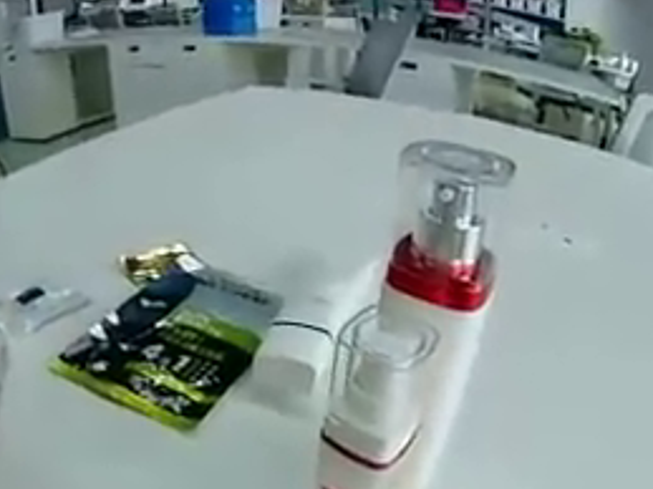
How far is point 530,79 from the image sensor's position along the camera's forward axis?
7.270ft

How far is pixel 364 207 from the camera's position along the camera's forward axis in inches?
22.33

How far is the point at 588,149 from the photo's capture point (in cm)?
98.4

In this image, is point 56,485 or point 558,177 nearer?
point 56,485

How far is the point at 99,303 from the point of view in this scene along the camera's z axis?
37.5 centimetres

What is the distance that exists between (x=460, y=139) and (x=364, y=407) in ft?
2.60

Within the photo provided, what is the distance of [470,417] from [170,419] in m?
0.17

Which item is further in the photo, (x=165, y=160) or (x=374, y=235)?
(x=165, y=160)

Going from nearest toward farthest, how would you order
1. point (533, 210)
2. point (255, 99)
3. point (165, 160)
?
point (533, 210) < point (165, 160) < point (255, 99)

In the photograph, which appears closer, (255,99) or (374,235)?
(374,235)

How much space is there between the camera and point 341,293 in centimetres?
36.9

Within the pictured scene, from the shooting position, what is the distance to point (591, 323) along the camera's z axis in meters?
0.40

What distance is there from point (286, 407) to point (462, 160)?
18.1cm

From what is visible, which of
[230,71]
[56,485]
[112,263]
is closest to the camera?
[56,485]

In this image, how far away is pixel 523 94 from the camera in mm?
4105

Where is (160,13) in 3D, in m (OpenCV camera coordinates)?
(-1.480, -2.316, 4.690)

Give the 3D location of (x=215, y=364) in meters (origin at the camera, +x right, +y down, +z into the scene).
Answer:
(-0.068, 0.074, 0.317)

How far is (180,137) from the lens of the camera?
31.70 inches

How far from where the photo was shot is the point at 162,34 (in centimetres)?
287.4

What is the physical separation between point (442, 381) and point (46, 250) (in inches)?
15.82

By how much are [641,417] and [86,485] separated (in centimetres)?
34.9

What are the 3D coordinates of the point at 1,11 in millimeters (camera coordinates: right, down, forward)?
(-2193, -1823, 3075)

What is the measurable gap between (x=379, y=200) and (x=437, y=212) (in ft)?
1.35
